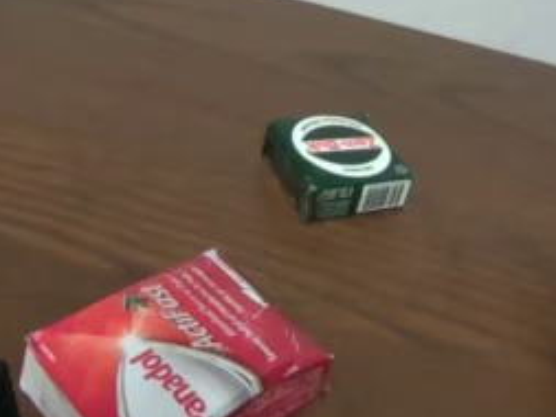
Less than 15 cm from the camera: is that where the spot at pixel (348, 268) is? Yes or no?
No

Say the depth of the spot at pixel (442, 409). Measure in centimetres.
30.2 cm

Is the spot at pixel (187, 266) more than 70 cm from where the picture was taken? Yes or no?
No

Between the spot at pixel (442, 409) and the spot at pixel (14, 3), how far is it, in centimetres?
40.3 cm

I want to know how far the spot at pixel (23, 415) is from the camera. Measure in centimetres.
27.1 cm

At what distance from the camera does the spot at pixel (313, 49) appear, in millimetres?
534 mm

